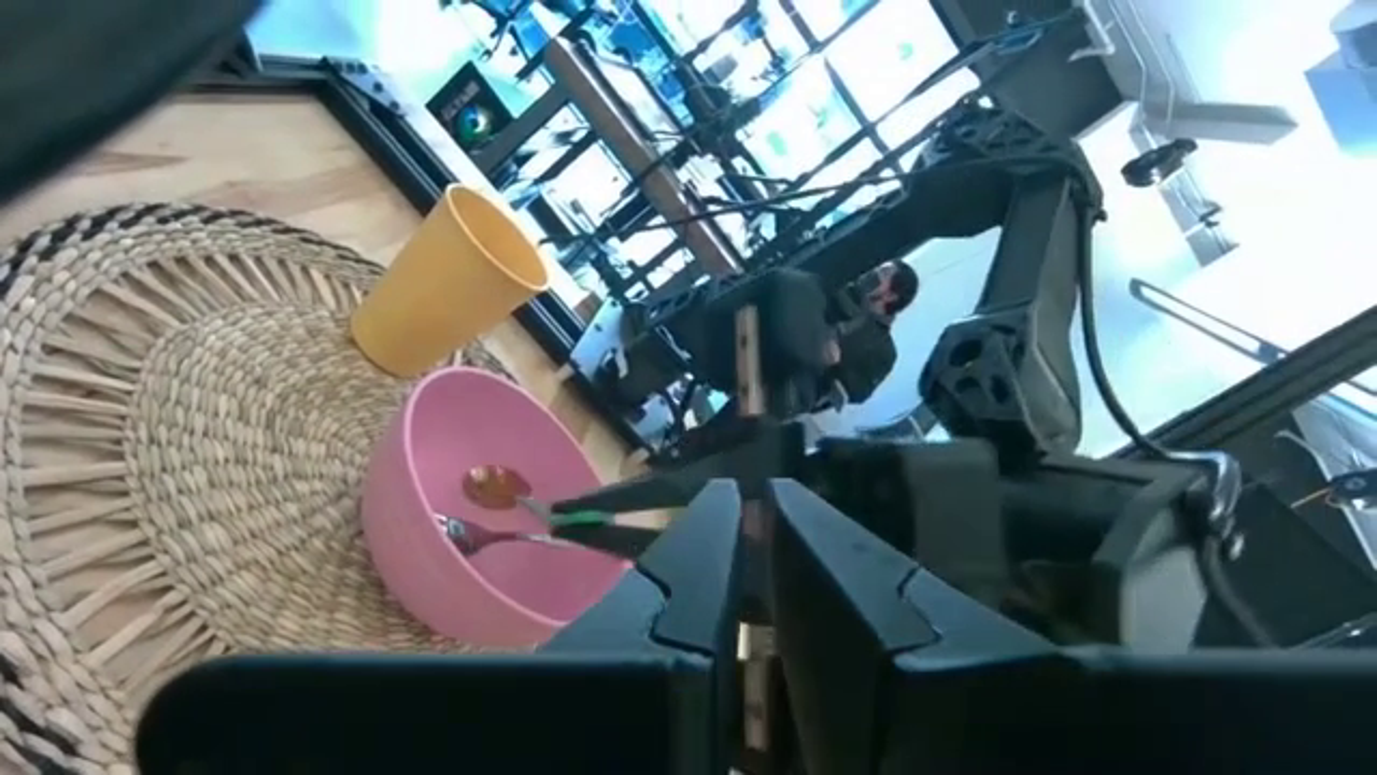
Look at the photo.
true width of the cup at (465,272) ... 69 millimeters
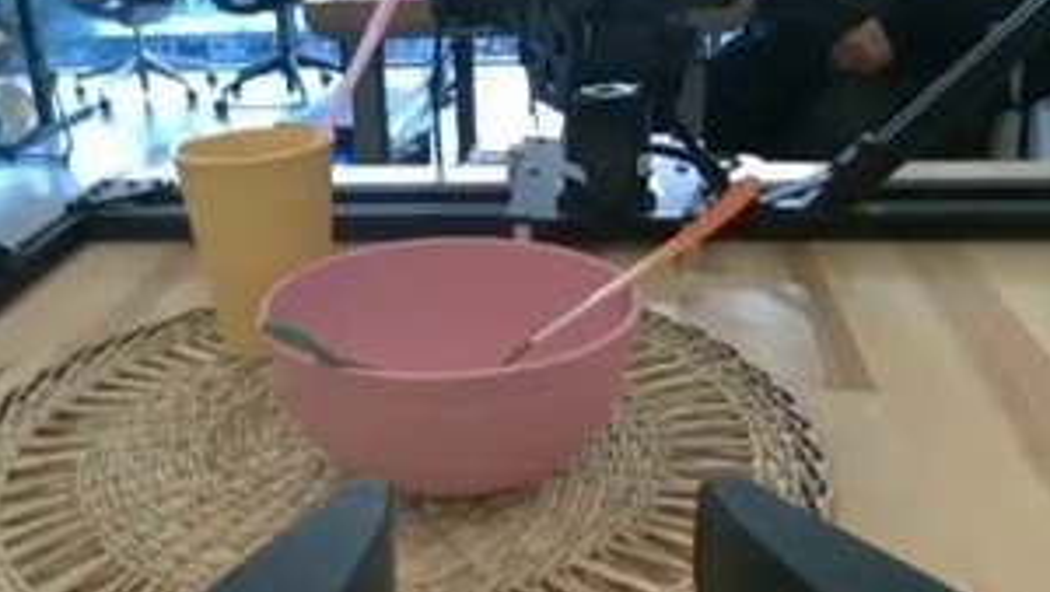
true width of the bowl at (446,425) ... 130 millimeters
